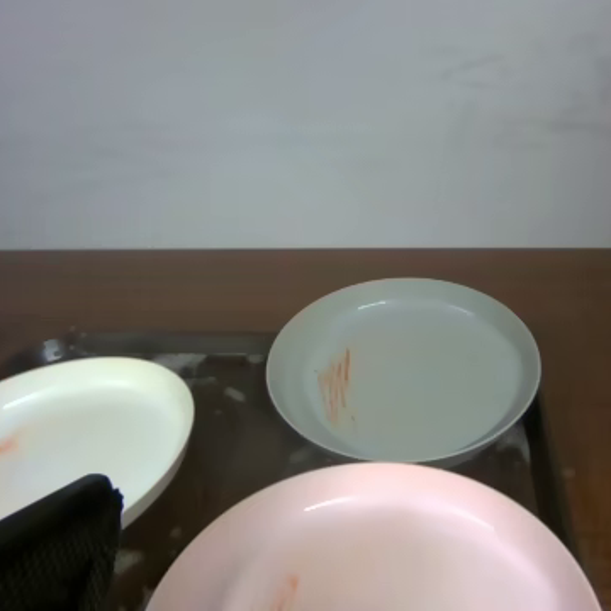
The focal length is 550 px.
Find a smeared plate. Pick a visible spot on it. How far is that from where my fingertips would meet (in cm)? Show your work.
Where the fingertips would meet: at (379, 505), depth ~ 9.5 cm
Smeared plate: at (406, 357), depth ~ 41.6 cm
Ahead = object depth - fingertip depth = 41.6 - 9.5 = 32.1 cm
Right of the fingertips ~ 2.0 cm
Down from the fingertips ~ 0.6 cm
Total distance = sqrt(ahead**2 + right**2 + down**2) = sqrt(32.1**2 + 2.0**2 + 0.6**2) = 32.2 cm
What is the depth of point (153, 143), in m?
0.60
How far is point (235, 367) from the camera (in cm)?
43.2
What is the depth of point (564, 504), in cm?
30.4
